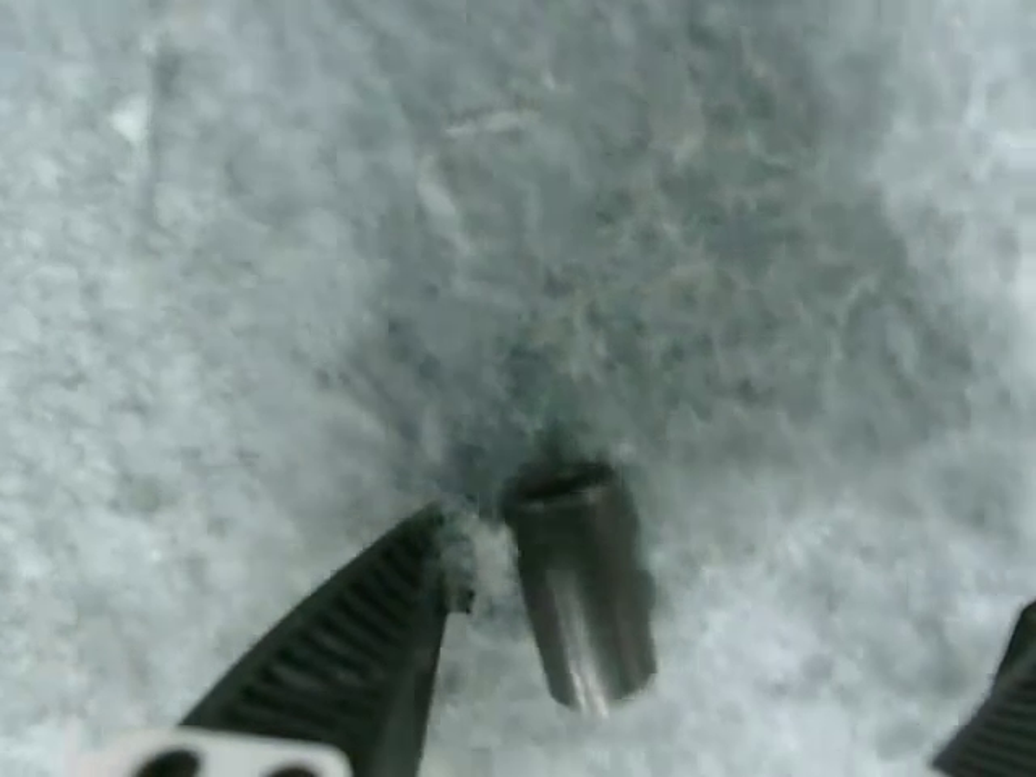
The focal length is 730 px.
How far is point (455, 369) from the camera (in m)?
0.120
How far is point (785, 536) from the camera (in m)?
0.131
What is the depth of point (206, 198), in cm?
11.1
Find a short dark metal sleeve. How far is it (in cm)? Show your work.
Pixel: (581, 585)
Edges: (557, 466), (615, 700)
Apparent size = √((615 - 557)² + (700 - 466)²) = 241 px
Real size ≈ 4.1 cm
Depth = focal length × real size / apparent size = 730 × 4.1 / 241 = 12.4 cm
